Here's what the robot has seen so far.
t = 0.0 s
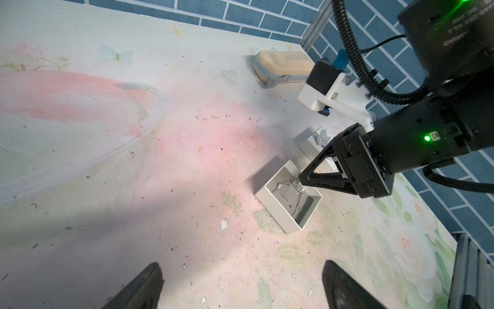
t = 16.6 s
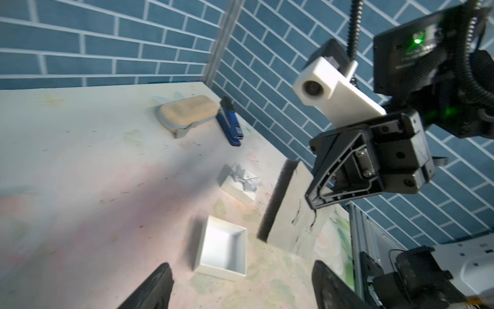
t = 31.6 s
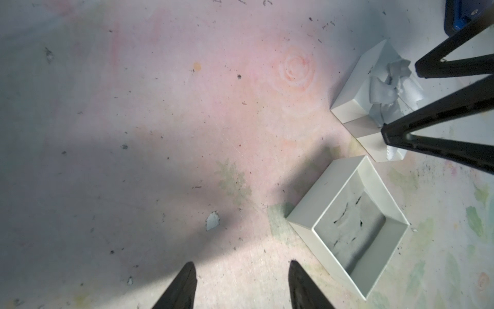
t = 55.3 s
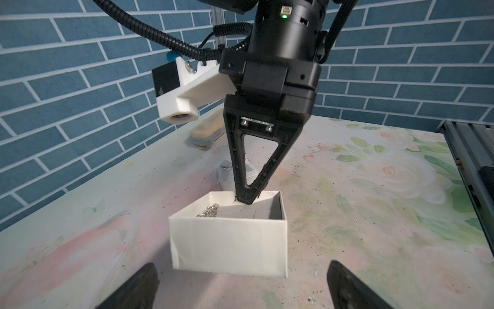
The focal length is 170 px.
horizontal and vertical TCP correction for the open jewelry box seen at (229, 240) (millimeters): 7 to the left; 13 up
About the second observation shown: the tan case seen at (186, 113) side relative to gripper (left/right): left
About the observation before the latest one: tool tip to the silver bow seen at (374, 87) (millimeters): 153
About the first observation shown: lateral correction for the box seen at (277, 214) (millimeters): 49 to the right
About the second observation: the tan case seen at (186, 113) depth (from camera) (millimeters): 403
